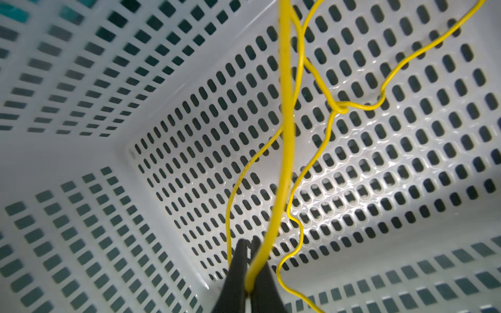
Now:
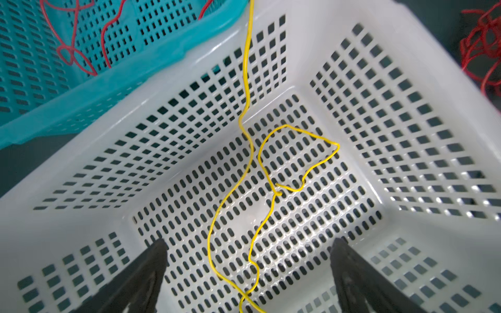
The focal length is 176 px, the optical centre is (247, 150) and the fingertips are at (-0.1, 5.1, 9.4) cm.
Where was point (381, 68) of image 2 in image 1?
out of view
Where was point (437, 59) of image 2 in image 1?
out of view
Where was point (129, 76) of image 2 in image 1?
out of view
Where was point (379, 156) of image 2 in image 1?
out of view
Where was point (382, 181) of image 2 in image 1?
out of view
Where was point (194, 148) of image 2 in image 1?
[197, 46]
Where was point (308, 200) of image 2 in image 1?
[402, 130]
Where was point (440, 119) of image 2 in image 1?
out of view
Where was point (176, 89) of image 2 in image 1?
out of view
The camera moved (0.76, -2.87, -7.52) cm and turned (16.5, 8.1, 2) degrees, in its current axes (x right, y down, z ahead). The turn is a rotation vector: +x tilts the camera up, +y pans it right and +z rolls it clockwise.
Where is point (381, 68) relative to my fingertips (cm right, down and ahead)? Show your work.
Same point in image 1: out of view, so can't triangulate
Estimated depth ≈ 13.0 cm
Right of the camera ≈ 10.0 cm
Down from the camera ≈ -5.7 cm
From the fingertips = (right, down, depth) - fingertips = (10.0, -5.7, 13.0) - (-0.1, 5.1, 9.4) = (10.1, -10.8, 3.6) cm
Between the fingers? no
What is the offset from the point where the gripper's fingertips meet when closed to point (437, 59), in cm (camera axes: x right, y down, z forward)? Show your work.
Same point in image 1: out of view, so can't triangulate
Estimated depth ≈ 10.9 cm
Right of the camera ≈ 11.9 cm
Down from the camera ≈ -5.3 cm
From the fingertips = (right, down, depth) - fingertips = (11.9, -5.3, 10.9) - (-0.1, 5.1, 9.4) = (12.0, -10.4, 1.5) cm
Between the fingers? no
